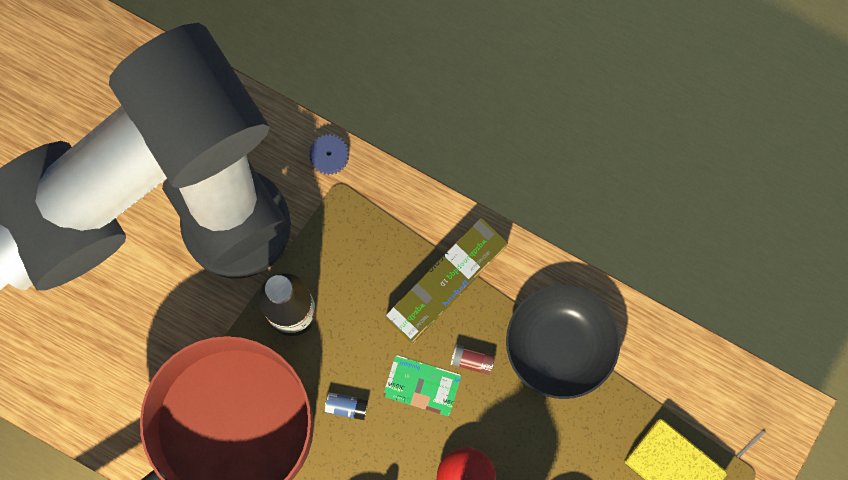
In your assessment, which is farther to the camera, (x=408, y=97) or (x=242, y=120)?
(x=408, y=97)

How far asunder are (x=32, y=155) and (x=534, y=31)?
143.4 centimetres

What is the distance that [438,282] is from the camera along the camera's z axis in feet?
6.934

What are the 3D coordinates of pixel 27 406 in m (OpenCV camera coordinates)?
(-0.492, 0.206, 2.126)

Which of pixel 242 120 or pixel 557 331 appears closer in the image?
pixel 242 120

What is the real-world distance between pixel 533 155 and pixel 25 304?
1.068 m

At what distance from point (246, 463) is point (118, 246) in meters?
0.463

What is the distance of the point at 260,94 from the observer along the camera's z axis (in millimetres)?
2190

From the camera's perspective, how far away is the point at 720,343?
7.034ft

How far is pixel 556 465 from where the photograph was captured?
2116 millimetres

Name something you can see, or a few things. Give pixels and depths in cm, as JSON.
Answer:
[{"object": "card", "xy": [422, 385], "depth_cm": 212.9}, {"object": "bottle", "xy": [288, 304], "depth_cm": 195.5}]

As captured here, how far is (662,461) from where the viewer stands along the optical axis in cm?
208.2

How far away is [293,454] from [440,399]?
0.635ft

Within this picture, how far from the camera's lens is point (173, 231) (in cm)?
216.1

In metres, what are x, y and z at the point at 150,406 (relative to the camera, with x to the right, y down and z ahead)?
(-0.326, 0.199, 2.047)

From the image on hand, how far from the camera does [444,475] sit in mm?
2057

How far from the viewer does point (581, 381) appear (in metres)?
2.118

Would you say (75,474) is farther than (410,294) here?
Yes
